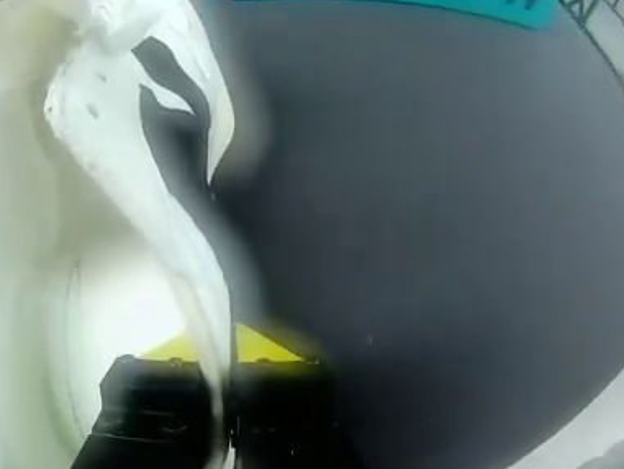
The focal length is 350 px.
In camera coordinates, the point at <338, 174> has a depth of 20.4 cm.
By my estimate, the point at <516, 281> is 20.4 cm from the camera.
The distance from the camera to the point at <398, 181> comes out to 21.0 cm.
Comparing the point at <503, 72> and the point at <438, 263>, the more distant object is the point at <503, 72>.
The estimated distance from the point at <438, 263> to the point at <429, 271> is 0.8 cm.
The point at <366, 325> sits 17.9 cm from the camera.
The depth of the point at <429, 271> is 19.5 cm.
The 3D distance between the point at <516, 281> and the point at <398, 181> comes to 10.9 cm.
